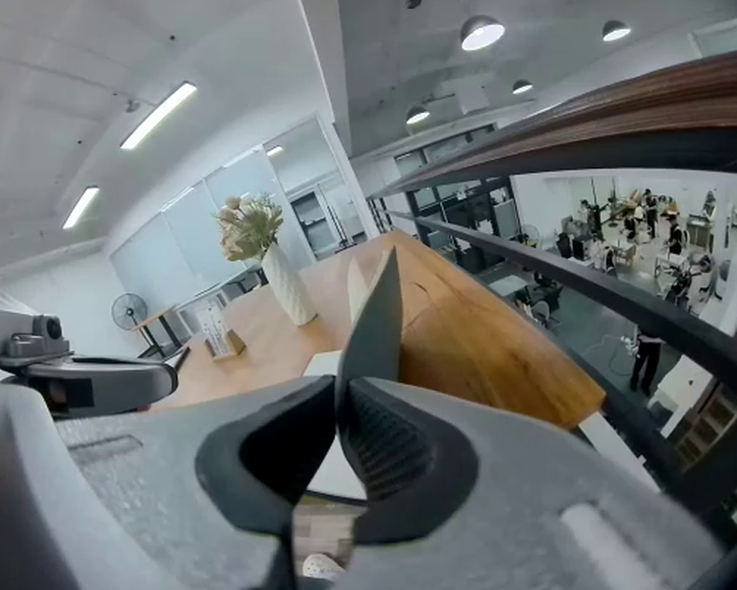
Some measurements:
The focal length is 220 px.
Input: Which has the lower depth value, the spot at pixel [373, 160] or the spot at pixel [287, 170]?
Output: Going with the spot at pixel [287, 170].
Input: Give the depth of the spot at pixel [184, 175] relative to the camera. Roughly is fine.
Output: Approximately 252 centimeters.
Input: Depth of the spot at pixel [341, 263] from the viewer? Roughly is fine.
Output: Its depth is about 88 centimeters.
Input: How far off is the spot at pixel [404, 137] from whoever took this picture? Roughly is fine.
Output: It's 483 centimeters away.
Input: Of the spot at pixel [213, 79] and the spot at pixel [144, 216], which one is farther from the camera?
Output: Probably the spot at pixel [144, 216].
